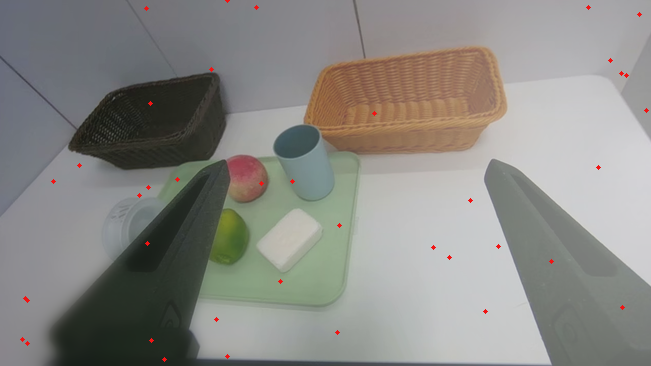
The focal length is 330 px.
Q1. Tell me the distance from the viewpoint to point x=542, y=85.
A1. I'd say 56.6cm.

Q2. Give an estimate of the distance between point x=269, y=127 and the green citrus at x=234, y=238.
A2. About 29.4cm apart.

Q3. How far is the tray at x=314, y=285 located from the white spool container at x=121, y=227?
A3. I get 27.6cm.

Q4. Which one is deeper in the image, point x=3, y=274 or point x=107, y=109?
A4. Point x=107, y=109 is the more distant one.

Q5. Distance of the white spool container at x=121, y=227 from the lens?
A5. Approximately 45.6cm.

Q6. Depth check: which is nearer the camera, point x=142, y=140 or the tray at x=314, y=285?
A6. The tray at x=314, y=285, I think.

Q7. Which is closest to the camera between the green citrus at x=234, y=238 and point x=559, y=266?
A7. It looks like point x=559, y=266 is nearer.

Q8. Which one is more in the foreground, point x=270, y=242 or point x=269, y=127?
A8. Point x=270, y=242 is the nearer one.

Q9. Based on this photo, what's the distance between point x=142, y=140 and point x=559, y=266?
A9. Roughly 65.2cm.

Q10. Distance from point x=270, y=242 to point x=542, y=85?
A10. Around 52.5cm, point to point.

